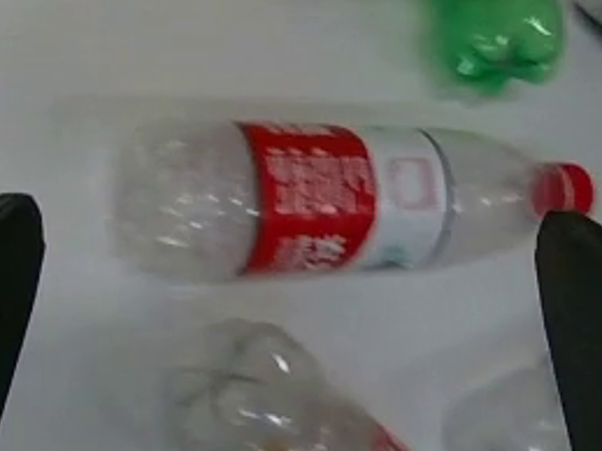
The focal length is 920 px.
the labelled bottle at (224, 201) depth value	34 cm.
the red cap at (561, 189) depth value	43 cm.
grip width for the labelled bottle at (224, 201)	6 cm.
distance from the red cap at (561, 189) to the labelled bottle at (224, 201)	18 cm.
